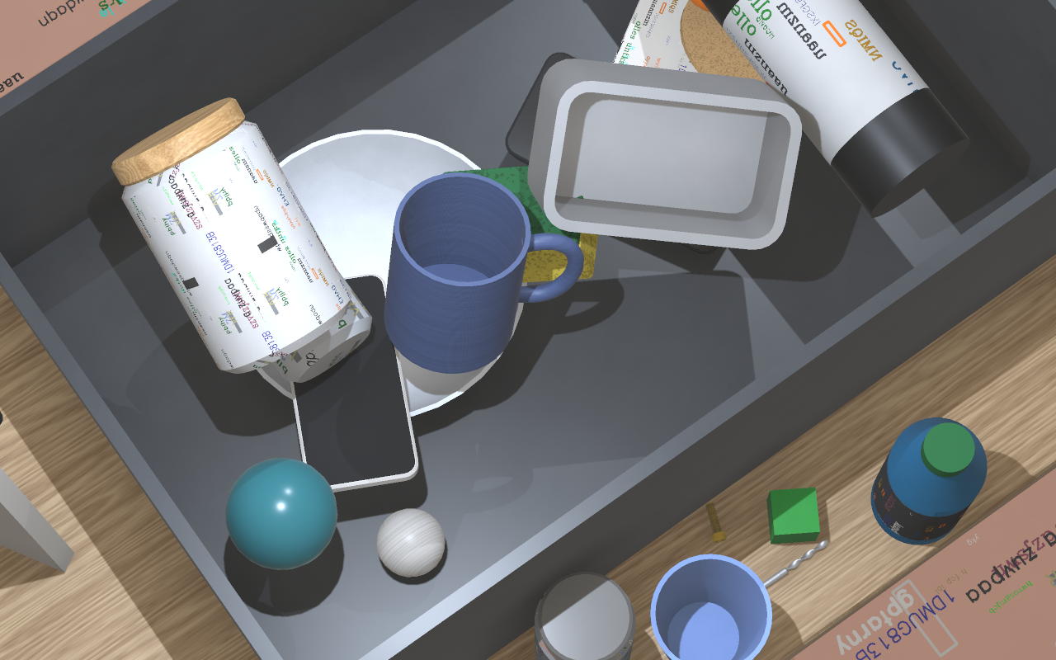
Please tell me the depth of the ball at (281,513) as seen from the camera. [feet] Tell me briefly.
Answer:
The depth is 5.1ft.
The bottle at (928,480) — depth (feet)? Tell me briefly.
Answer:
5.2ft, roughly.
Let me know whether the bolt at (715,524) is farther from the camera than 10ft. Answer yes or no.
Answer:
No.
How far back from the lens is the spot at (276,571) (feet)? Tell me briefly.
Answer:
Depth: 5.5ft.
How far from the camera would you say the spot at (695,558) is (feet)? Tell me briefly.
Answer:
The spot at (695,558) sits about 5.3ft away.
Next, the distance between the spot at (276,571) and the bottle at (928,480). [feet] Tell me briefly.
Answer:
Best guess: 1.4ft.
